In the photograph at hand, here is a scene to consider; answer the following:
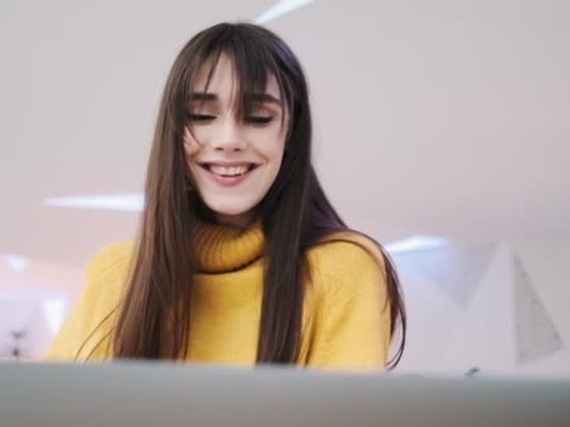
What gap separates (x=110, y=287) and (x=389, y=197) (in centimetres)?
640

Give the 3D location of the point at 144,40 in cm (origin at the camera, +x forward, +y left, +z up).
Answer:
(524, 80, 98)

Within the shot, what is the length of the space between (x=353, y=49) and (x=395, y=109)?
0.73 m

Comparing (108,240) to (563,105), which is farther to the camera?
(108,240)

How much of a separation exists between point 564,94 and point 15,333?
902cm

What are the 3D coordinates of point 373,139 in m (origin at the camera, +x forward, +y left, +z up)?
(6.45, -0.61, 0.51)

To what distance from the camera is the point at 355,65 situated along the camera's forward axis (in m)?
5.59

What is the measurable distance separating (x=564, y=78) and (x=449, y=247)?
4.79m

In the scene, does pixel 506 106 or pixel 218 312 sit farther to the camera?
pixel 506 106

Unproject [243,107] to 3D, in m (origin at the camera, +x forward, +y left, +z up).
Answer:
(1.22, 0.05, 0.14)

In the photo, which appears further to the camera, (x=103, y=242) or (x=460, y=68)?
(x=103, y=242)

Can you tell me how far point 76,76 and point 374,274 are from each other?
4.60 metres

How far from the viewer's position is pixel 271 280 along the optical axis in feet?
4.02

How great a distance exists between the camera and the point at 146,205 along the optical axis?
1297mm

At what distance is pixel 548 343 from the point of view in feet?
31.2

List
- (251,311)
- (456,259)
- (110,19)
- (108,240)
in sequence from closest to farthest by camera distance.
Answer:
1. (251,311)
2. (110,19)
3. (108,240)
4. (456,259)

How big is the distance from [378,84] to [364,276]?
463 centimetres

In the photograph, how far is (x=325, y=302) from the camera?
3.96ft

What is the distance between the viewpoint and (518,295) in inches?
381

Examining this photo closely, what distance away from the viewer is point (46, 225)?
7602mm

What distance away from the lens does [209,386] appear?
583mm

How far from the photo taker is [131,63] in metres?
5.44

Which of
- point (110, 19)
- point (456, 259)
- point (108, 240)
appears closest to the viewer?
point (110, 19)
